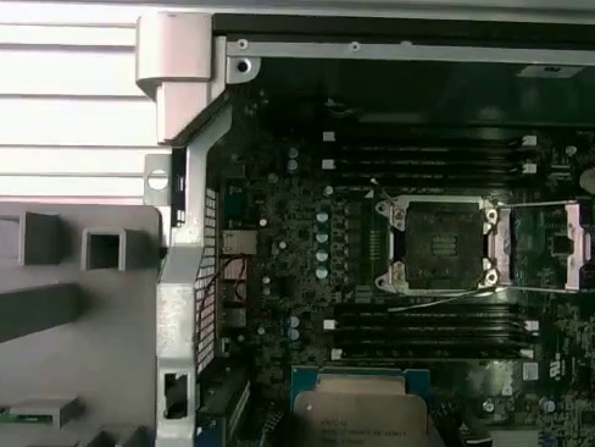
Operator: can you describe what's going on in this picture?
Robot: it's a view down into an opened computer case with a dark circuit board full of small components and long slots. metal brackets and a grey plastic part take up the left side, and something with a shiny metal top is at the bottom edge.
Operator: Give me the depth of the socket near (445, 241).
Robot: It's about 14.0in away.
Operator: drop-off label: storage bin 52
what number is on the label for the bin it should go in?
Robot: the label says storage bin 52.
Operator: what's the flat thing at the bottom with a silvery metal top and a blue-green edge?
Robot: a computer processor (cpu)
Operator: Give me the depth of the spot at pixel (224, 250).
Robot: That's 13.2in.
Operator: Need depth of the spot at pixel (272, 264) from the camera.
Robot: Close to 14.3in.
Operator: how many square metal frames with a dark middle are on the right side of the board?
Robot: one
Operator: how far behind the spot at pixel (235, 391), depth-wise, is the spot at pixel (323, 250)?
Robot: About 2.4in further away.
